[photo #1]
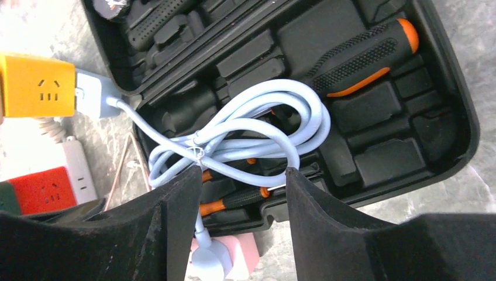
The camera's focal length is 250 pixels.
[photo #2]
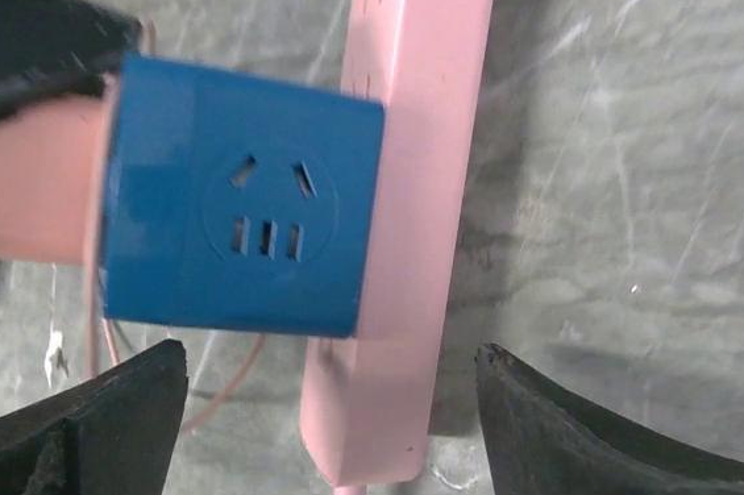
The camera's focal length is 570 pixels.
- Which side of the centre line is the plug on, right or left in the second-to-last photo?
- Left
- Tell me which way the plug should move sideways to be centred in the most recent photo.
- Right
